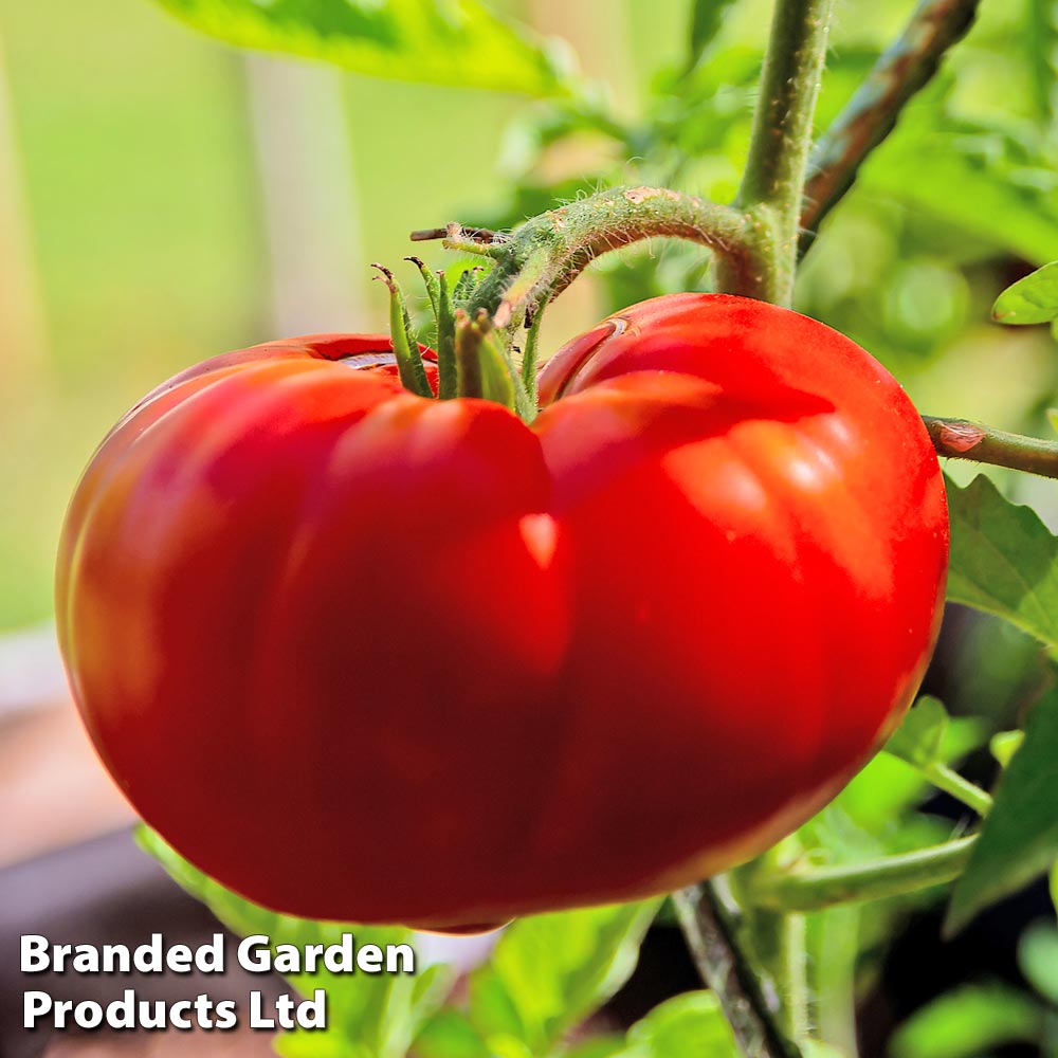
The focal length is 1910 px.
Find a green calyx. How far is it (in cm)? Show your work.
Pixel: (461, 344)
Edges: (375, 266), (535, 405)
Apparent size = sqrt((535 - 375)**2 + (405 - 266)**2) = 212 px
True size ~ 2.7 cm
Distance = focal length * true size / apparent size = 1910 * 2.7 / 212 = 24.3 cm
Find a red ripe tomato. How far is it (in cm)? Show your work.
Pixel: (503, 612)
Edges: (71, 675), (941, 548)
Apparent size = sqrt((941 - 71)**2 + (675 - 548)**2) = 879 px
True size ~ 10.6 cm
Distance = focal length * true size / apparent size = 1910 * 10.6 / 879 = 23.0 cm
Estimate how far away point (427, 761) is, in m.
0.222
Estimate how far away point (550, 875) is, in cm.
23.4
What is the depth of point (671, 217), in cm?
24.8
